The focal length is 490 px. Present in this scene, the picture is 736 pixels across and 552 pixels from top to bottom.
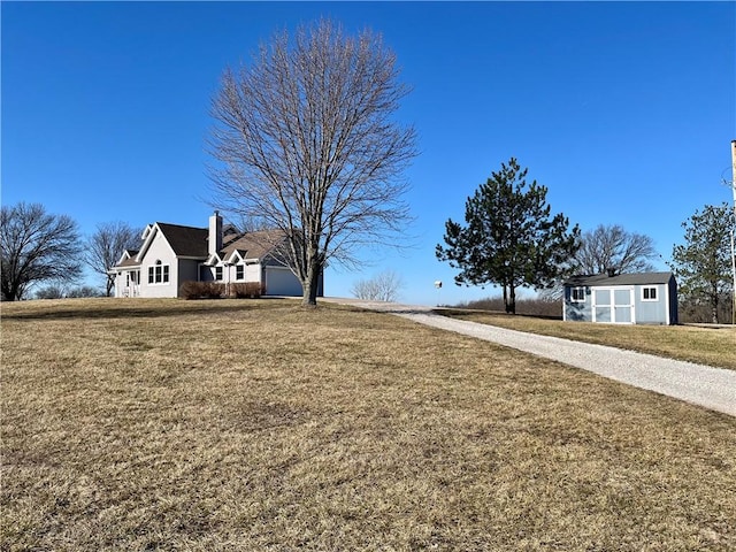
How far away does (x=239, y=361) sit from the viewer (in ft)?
25.0

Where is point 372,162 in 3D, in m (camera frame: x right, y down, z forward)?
(0.14, -3.96, 17.19)

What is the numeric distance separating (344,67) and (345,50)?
0.57m

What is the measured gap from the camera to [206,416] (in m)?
5.07

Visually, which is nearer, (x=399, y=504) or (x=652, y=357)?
(x=399, y=504)

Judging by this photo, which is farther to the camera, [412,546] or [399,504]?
[399,504]

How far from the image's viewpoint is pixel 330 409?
5363mm

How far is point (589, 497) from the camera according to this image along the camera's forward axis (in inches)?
136

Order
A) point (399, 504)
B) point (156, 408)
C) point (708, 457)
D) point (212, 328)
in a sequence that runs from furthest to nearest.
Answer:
point (212, 328) → point (156, 408) → point (708, 457) → point (399, 504)

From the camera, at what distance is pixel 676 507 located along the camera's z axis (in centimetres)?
332

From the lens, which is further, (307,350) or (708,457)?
(307,350)

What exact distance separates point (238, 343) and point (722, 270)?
33.5 metres

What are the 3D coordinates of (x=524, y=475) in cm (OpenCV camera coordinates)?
(121, 154, 379)

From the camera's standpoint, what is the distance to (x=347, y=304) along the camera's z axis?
23422 millimetres

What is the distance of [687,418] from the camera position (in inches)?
215

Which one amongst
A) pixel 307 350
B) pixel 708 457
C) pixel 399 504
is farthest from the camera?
pixel 307 350

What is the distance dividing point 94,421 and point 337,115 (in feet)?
45.2

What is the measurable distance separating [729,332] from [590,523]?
54.6ft

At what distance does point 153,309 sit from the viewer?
18.1 metres

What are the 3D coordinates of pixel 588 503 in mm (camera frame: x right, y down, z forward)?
(1513, 1560, 3373)

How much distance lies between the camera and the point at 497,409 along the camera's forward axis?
5496mm

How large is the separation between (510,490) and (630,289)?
24.0 m

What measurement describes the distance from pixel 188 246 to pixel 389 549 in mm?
32386
